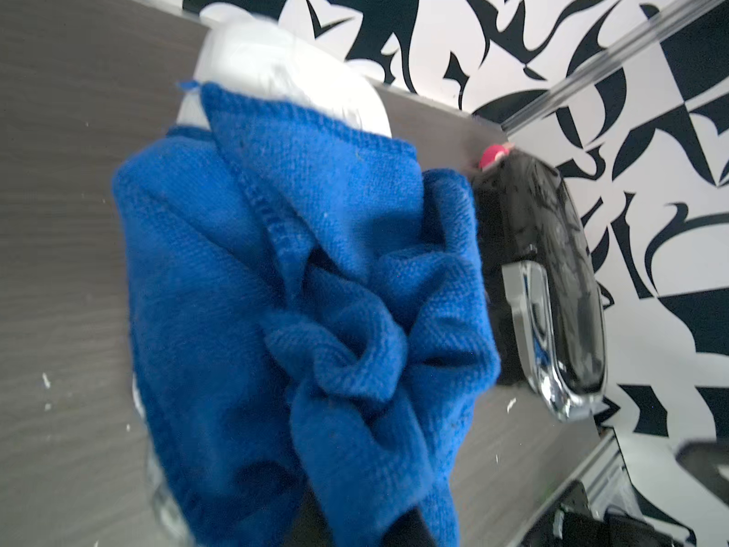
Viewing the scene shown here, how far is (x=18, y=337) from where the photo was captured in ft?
0.723

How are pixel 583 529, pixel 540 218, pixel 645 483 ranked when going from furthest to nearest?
pixel 645 483
pixel 583 529
pixel 540 218

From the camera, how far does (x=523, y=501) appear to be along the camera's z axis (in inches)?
19.93

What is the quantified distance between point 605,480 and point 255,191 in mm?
885

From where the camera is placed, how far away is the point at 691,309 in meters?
0.626

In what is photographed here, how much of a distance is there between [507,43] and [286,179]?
694 mm

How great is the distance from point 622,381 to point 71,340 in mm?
972

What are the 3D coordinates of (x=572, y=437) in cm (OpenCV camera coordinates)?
(41.1, 30.5, 63.5)

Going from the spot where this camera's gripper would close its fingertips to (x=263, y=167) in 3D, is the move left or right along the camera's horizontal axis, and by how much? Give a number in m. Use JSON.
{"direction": "left", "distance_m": 0.025}

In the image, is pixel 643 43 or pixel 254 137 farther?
pixel 643 43

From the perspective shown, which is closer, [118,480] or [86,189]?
[118,480]

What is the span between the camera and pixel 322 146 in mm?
89

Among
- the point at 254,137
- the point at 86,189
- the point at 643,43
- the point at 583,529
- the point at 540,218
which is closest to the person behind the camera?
the point at 254,137

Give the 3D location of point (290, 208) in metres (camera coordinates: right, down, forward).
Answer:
(-0.022, -0.018, 0.090)

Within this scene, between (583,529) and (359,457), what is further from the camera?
(583,529)

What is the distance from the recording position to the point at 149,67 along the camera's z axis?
0.318 m

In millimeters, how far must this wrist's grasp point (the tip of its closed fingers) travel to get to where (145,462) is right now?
252

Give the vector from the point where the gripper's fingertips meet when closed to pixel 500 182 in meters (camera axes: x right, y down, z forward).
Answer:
(0.114, -0.117, 0.155)

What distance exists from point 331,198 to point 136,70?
1.214 feet

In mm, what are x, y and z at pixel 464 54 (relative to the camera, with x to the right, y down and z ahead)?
(188, -392, 579)

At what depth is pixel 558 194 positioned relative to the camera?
26.4 cm

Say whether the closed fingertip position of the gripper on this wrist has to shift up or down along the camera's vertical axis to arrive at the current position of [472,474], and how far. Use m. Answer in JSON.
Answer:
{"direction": "down", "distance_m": 0.224}

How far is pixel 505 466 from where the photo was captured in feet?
1.648

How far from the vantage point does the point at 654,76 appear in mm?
630

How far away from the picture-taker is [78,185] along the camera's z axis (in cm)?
26.1
